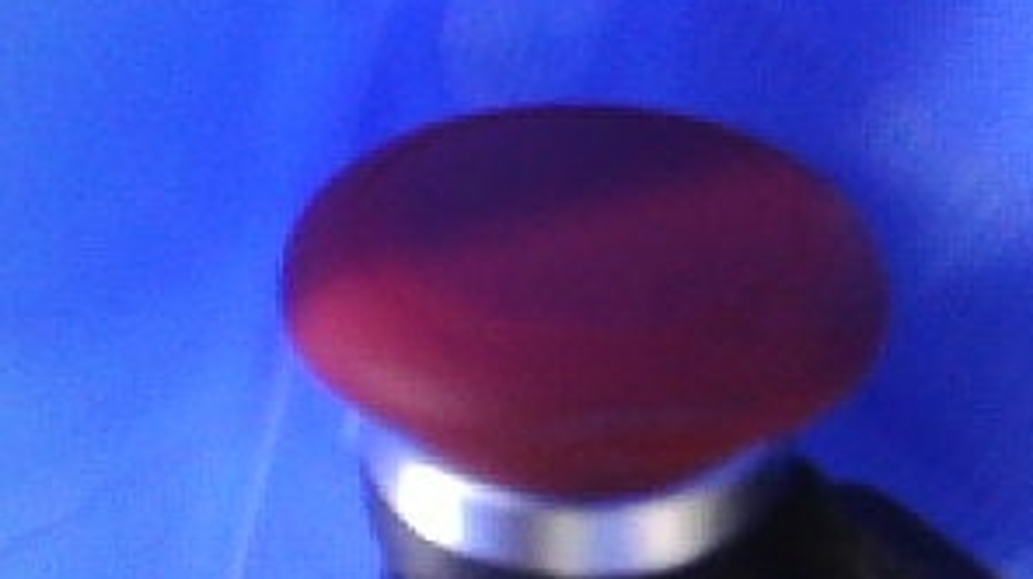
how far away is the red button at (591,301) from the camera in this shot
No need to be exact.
4 in
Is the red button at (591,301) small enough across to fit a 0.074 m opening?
Yep
